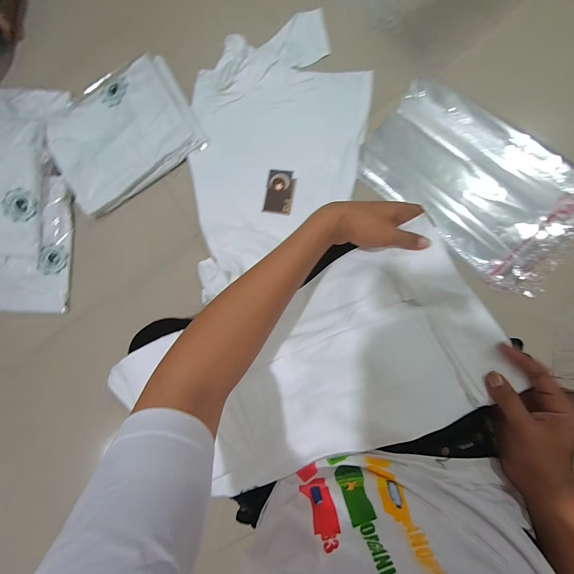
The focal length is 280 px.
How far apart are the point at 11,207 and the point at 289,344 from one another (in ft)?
2.36

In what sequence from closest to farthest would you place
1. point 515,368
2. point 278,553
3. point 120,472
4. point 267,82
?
point 120,472, point 278,553, point 515,368, point 267,82

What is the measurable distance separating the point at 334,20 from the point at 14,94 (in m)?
0.81

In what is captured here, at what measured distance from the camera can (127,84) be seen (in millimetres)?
664

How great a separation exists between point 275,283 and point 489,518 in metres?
0.33

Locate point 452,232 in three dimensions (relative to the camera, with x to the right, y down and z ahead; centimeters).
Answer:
(31.3, -10.4, 53.5)

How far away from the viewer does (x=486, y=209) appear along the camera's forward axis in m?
0.55

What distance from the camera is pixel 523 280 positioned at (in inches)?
20.33

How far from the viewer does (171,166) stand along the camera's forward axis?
0.65 meters

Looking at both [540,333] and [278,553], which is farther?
[540,333]

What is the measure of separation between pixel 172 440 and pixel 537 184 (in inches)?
27.56

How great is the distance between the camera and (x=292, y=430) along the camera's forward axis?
392mm

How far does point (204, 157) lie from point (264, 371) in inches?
18.99

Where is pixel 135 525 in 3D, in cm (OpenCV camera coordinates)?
(-9.5, 15.0, 17.7)

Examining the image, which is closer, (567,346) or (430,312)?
(430,312)

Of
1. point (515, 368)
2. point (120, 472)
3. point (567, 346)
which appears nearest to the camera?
point (120, 472)

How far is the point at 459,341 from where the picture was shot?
36.6cm

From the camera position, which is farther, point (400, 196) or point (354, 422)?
point (400, 196)

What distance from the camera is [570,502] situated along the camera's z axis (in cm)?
29.2

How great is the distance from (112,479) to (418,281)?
0.38m

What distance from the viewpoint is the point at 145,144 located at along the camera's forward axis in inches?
25.25

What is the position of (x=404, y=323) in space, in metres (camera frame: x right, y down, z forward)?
(0.157, 0.048, 0.377)

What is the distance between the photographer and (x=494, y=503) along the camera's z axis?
0.30 meters
